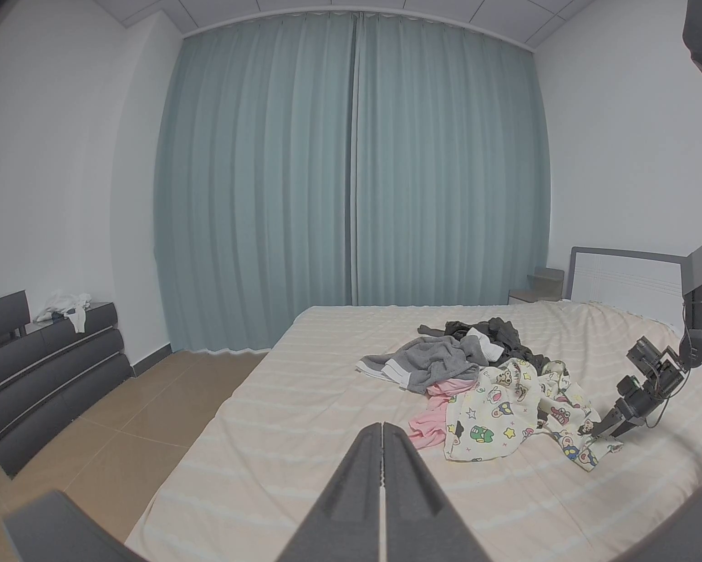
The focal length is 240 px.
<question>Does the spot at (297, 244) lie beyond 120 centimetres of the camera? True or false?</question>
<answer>True.</answer>
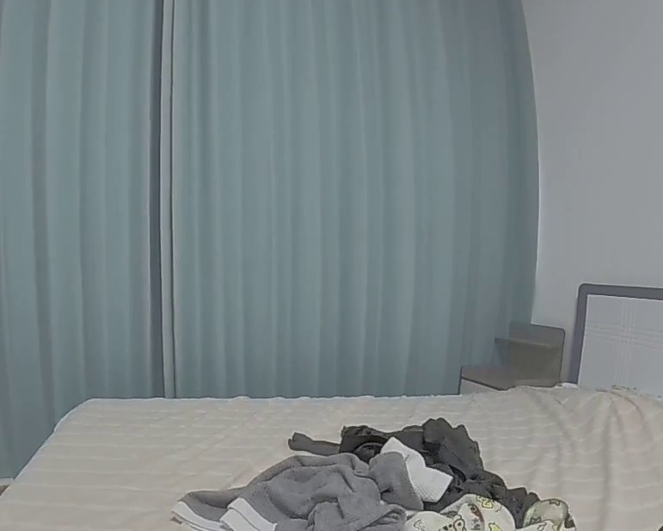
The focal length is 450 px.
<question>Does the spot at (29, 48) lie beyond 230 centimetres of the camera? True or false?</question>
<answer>False.</answer>
